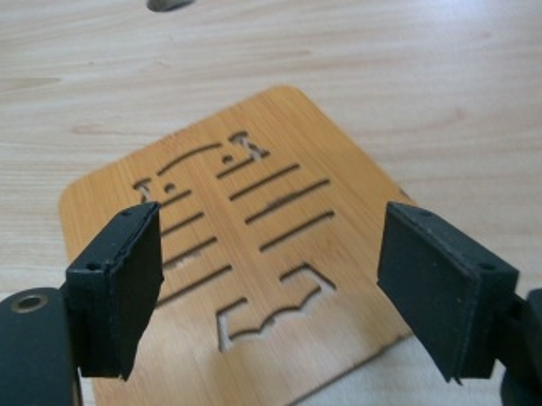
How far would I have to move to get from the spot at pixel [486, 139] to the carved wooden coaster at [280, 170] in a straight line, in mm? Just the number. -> 92
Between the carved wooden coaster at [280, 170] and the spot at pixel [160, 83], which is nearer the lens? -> carved wooden coaster at [280, 170]
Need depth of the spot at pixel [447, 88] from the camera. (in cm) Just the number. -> 19.3
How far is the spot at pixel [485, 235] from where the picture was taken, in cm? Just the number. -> 14.5
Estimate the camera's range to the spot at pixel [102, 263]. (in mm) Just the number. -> 67
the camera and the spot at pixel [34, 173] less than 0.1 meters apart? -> no
